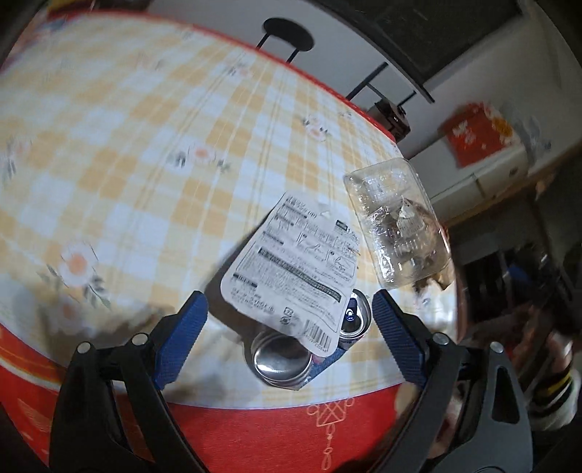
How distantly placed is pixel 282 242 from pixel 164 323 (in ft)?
0.454

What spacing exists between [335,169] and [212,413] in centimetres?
34.8

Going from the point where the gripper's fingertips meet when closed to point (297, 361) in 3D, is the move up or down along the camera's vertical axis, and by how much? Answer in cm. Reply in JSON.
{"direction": "down", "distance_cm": 7.2}

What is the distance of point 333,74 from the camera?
1.132 meters

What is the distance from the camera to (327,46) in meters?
0.942

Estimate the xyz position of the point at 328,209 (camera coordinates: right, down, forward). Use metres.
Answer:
(0.048, -0.030, 0.285)

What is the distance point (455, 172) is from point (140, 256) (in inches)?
71.09

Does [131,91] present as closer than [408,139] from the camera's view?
Yes

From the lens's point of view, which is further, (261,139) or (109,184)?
(261,139)

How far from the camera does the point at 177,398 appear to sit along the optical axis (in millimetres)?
120

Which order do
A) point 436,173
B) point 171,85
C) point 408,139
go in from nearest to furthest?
point 171,85, point 436,173, point 408,139

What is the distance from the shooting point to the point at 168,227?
171 millimetres

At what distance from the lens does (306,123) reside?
34.8 centimetres

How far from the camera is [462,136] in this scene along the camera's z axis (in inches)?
47.75

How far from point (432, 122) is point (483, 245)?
2.137 m

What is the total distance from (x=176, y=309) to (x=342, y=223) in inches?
8.20

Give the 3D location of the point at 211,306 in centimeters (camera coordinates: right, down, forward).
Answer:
(-6.5, 5.9, 16.7)

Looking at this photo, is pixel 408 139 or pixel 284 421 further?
pixel 408 139

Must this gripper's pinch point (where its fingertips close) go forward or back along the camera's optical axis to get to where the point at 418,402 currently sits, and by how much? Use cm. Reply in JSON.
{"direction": "back", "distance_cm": 8.9}

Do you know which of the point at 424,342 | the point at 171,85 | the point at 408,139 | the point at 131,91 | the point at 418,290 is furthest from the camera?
the point at 408,139

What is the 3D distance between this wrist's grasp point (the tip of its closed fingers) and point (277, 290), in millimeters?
37

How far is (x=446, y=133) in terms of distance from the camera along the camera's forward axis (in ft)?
4.471

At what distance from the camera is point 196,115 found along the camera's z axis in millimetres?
230

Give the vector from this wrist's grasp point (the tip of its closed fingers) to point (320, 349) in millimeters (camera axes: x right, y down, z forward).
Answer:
(23, 54, 24)

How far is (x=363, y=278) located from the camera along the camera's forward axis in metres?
0.277

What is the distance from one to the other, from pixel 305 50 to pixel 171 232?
100.3 centimetres

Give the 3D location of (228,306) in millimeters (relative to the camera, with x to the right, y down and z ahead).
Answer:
(-52, 61, 175)
